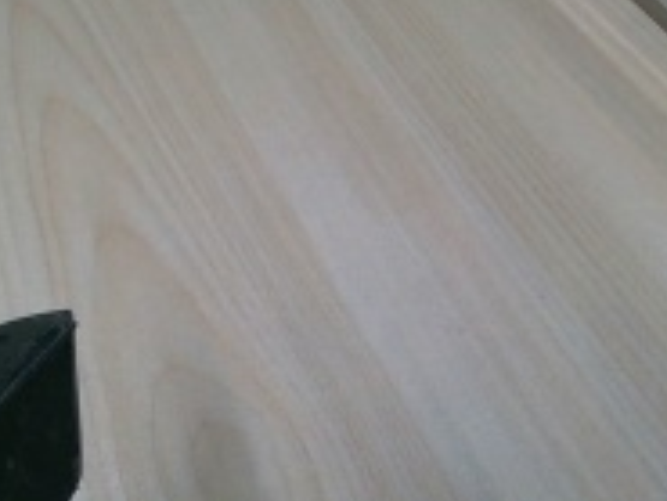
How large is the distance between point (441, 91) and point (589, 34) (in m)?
0.043

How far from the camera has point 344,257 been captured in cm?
16.3

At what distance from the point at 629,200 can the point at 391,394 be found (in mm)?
70

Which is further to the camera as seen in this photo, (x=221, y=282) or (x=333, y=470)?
(x=221, y=282)

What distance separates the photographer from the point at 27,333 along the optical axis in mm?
86

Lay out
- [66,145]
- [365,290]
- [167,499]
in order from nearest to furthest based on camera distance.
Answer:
[167,499], [365,290], [66,145]

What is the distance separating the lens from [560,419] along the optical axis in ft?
0.466

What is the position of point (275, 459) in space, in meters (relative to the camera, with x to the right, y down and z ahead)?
(-0.010, 0.037, 0.138)

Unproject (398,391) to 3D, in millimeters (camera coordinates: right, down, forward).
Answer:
(12, 26, 145)

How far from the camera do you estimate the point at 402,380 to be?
0.482 ft

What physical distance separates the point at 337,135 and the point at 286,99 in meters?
0.017

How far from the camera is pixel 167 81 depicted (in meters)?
0.194

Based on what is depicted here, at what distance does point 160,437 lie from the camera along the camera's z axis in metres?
0.140

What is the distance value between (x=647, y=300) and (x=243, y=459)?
0.085 m

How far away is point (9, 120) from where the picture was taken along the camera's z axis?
18.6 cm

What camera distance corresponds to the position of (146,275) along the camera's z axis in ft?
0.526

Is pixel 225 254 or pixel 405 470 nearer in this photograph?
pixel 405 470

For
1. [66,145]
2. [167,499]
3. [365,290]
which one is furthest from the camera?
[66,145]

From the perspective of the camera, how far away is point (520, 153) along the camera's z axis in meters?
0.179

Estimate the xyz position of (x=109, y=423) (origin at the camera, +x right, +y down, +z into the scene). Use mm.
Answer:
(-41, 32, 141)

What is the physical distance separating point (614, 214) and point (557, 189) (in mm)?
13

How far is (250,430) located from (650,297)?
0.272 ft

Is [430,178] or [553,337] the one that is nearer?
[553,337]
